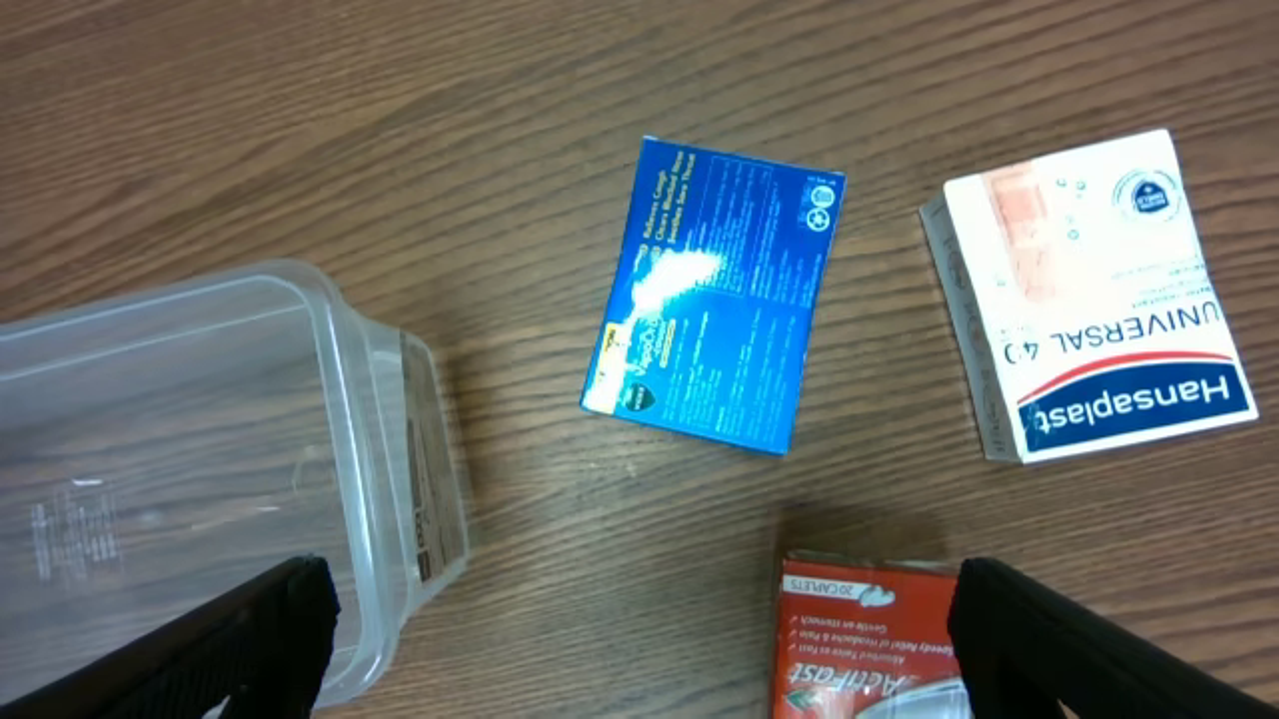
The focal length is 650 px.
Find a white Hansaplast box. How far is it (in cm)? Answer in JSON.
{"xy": [1104, 368], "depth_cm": 22.6}
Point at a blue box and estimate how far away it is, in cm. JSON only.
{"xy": [730, 220], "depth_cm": 25.3}
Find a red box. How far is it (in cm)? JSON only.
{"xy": [868, 668], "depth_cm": 23.0}
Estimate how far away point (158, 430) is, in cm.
30.4
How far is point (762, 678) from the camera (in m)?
0.27
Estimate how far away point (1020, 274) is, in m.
0.23
